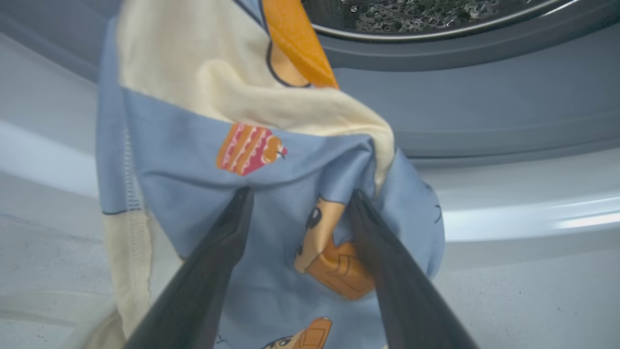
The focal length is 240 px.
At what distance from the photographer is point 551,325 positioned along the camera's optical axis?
1.783 feet

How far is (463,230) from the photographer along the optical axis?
0.564 ft

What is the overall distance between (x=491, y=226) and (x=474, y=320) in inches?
18.45

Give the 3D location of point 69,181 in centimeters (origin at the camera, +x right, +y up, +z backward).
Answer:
(-14.1, -0.7, -13.4)

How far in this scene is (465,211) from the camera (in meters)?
0.167

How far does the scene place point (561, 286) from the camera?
60.5 centimetres

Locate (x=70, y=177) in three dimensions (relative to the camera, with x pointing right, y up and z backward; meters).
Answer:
(-0.140, -0.004, -0.134)

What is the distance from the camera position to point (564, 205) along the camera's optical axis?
0.461 feet

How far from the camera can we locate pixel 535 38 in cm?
11.7

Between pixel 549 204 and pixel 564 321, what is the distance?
2.435ft

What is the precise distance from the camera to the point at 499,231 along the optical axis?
0.541ft

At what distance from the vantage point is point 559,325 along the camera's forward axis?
0.550 meters

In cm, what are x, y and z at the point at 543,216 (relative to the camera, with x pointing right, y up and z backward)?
(15.3, -3.1, -15.0)

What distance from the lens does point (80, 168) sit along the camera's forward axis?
5.22 inches
